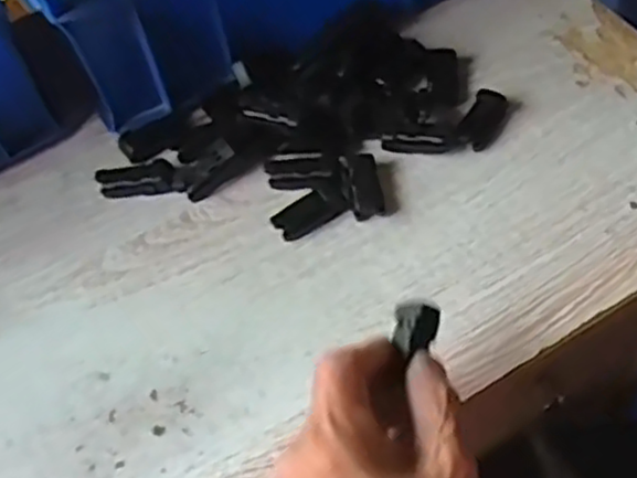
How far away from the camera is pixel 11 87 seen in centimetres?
50.6

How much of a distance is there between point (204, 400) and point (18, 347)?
118 mm

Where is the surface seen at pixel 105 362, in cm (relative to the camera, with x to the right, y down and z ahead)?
(-12.0, 7.0, 45.0)

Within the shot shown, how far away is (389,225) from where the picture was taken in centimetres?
47.8

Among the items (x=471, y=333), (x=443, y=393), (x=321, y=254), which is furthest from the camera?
(x=321, y=254)

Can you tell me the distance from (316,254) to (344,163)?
0.226ft

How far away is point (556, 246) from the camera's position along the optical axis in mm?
453

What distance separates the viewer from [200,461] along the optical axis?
1.339 feet

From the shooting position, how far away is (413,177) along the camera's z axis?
0.499m

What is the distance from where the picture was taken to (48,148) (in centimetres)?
55.1

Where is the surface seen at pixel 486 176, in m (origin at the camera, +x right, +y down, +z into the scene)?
(0.107, -0.040, 0.494)

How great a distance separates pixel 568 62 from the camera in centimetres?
54.2

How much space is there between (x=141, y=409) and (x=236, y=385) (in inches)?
2.05

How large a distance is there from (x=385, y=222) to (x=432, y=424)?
0.566 ft

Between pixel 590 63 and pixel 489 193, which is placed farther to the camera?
pixel 590 63

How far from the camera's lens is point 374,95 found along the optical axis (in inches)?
21.25

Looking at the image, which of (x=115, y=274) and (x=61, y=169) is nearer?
(x=115, y=274)

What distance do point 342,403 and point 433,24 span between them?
348mm

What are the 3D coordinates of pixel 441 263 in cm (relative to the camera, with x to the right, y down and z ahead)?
(7.2, 1.4, 45.9)

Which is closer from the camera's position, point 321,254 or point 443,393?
point 443,393

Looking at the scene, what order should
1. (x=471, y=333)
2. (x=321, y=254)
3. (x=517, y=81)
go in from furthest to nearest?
(x=517, y=81), (x=321, y=254), (x=471, y=333)

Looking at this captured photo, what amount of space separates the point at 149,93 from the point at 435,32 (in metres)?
0.210

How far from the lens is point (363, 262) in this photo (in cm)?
47.0
